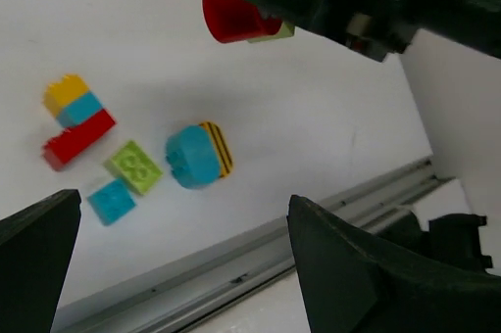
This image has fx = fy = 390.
Q: Which way does the green square at (x=130, y=163) travel if it's shoved inward, toward the photo's middle, right or left? Answer in JSON.
A: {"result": "right"}
Q: Taking image rows numbered from the top, is the row of the green square at (x=130, y=163) minus the row of the blue brick at (x=86, y=106) positive or negative? Answer in JSON.
A: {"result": "positive"}
Q: If the photo were rotated 180 degrees, which side would the green square at (x=130, y=163) end up on, left or right? Answer in JSON.
A: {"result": "right"}
